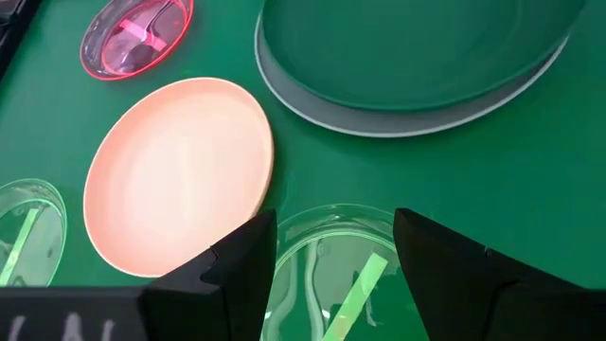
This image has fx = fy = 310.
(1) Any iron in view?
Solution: no
